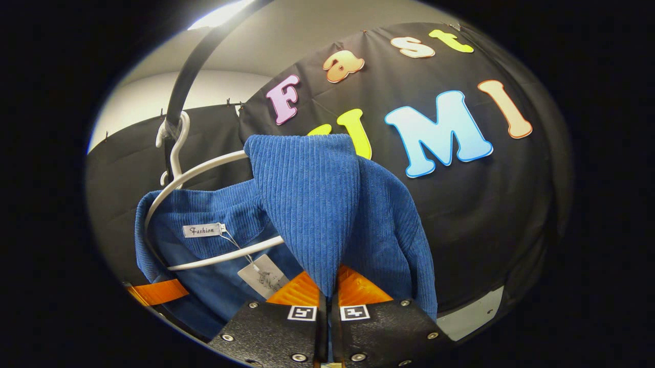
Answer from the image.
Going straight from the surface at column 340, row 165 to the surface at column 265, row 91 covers 123.0 cm.
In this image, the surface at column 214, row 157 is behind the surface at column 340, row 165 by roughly 93.8 cm.
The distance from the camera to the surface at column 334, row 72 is 67.6 cm.
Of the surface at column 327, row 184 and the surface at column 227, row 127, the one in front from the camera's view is the surface at column 327, row 184.
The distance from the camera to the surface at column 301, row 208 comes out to 11.0 cm.
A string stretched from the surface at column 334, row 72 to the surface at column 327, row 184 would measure 90.5 cm.
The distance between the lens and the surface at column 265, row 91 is 94.0 cm.
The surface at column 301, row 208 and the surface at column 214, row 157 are 134.3 cm apart.
